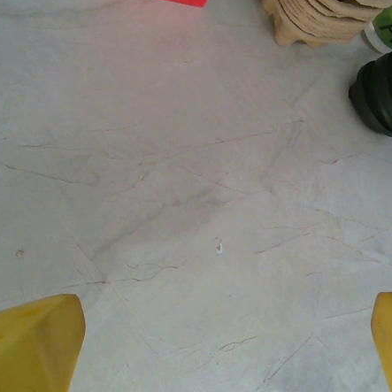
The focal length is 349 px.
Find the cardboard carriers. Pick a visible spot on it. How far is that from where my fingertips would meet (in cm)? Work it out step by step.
Where the fingertips would meet: at (227, 312), depth ≈ 9.3 cm
Cardboard carriers: at (318, 3), depth ≈ 30.1 cm
Ahead = object depth − fingertip depth = 30.1 − 9.3 = 20.8 cm
Right of the fingertips ≈ 8.1 cm
Down from the fingertips ≈ -19.0 cm
Total distance = √(ahead² + right² + down²) = √(20.8² + 8.1² + (-19.0)²) = 29.3 cm
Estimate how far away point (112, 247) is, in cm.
23.8
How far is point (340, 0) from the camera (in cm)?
30.4
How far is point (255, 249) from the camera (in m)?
0.28
